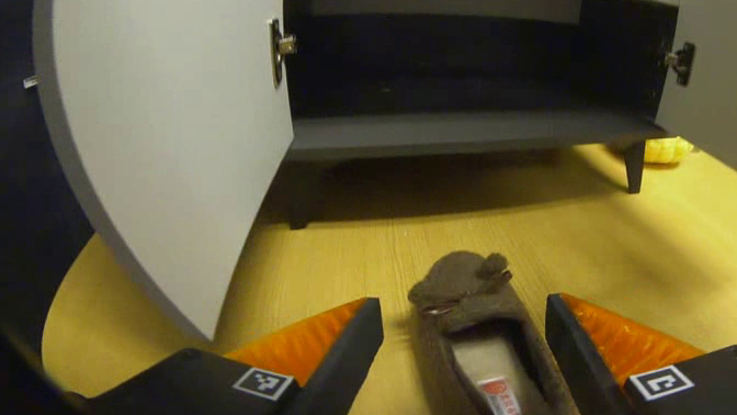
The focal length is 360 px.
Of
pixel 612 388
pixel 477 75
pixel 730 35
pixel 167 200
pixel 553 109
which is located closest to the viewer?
pixel 612 388

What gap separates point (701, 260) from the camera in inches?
11.02

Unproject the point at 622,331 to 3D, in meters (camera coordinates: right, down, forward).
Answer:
(0.085, 0.058, 0.097)

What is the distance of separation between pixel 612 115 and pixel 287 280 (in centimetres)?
46.0

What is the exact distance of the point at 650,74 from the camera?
32.1cm

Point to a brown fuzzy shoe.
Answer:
(489,363)

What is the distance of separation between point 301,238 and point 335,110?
0.182m

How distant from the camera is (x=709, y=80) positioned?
223 millimetres

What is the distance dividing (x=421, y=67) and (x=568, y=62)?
292 mm

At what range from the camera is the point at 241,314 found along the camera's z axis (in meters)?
0.323

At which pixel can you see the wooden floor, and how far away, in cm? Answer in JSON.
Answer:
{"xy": [728, 265], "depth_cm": 25.7}

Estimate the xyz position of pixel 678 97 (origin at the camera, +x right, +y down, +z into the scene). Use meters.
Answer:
(0.368, -0.136, 0.279)

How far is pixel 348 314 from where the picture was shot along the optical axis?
5.80 inches

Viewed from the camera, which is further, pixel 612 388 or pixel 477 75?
pixel 477 75

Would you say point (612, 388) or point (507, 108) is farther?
point (507, 108)

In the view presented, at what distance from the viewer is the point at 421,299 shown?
0.879 ft

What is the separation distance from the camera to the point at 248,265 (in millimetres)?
383

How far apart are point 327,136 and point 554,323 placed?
0.953ft

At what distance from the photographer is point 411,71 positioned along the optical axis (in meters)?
0.571
